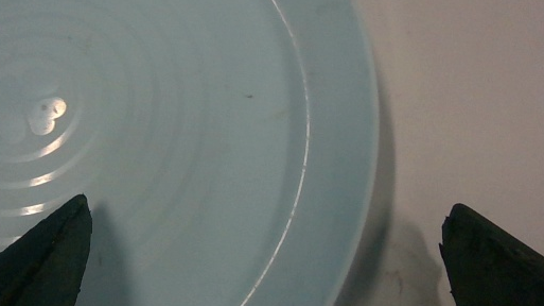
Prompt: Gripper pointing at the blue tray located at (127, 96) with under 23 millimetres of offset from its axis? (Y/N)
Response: N

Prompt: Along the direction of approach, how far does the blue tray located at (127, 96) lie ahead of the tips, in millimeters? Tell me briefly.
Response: Roughly 29 millimetres ahead of the tips.

